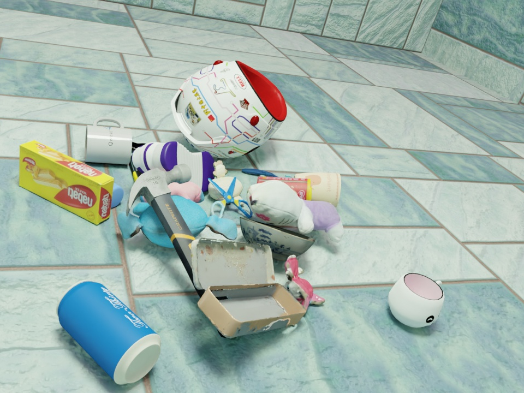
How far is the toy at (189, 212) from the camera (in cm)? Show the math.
Edges: (122, 235), (233, 221)
Actual size ~ 21.4 cm
Size in pixels = sqrt((233 - 122)**2 + (235 - 221)**2) = 112 px
Focal length ~ 500 px
Distance from the camera = focal length * actual size / size in pixels = 500 * 21.4 / 112 = 95.5 cm
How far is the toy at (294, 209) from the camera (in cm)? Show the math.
Edges: (247, 196), (342, 224)
Actual size ~ 20.1 cm
Size in pixels = sqrt((342 - 247)**2 + (224 - 196)**2) = 99 px
Distance from the camera = focal length * actual size / size in pixels = 500 * 20.1 / 99 = 101.5 cm
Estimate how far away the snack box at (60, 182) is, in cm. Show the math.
Edges: (19, 160), (111, 204)
Actual size ~ 19.8 cm
Size in pixels = sqrt((111 - 19)**2 + (204 - 160)**2) = 102 px
Distance from the camera = focal length * actual size / size in pixels = 500 * 19.8 / 102 = 97.1 cm
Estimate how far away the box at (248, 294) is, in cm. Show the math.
Edges: (197, 304), (302, 304)
Actual size ~ 16.2 cm
Size in pixels = 302 - 197 = 105 px
Distance from the camera = focal length * actual size / size in pixels = 500 * 16.2 / 105 = 77.1 cm
